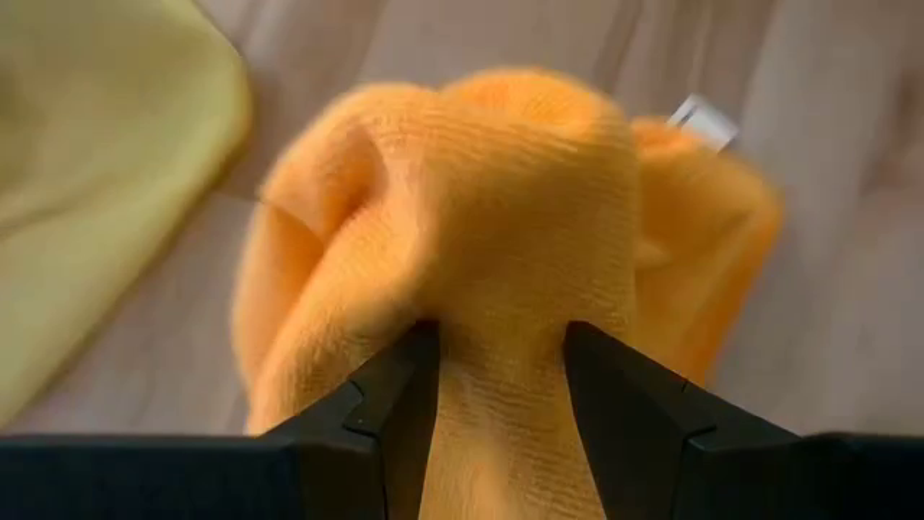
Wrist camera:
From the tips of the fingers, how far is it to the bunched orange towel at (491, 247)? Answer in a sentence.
The bunched orange towel at (491, 247) lies roughly 28 mm from the fingertips.
